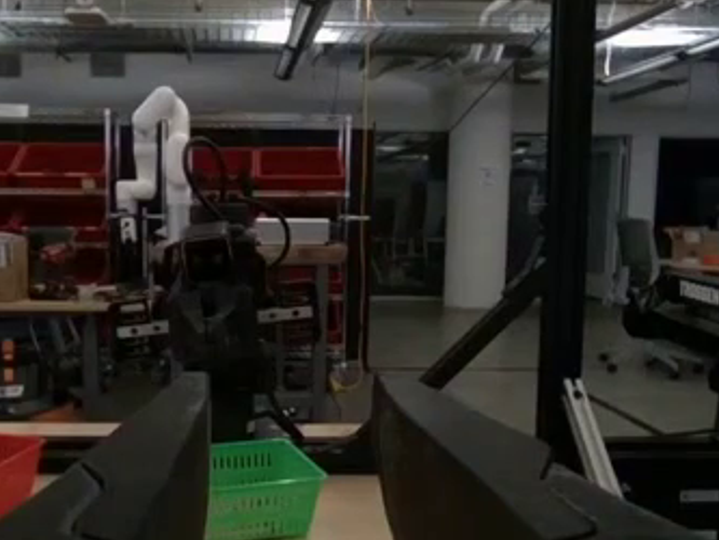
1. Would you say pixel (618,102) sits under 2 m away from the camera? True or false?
false
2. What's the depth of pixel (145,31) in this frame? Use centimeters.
454.3
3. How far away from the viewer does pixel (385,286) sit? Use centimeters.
494.2
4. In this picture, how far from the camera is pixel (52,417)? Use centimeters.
231.8
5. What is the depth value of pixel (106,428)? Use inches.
33.4
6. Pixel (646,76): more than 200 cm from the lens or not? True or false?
true
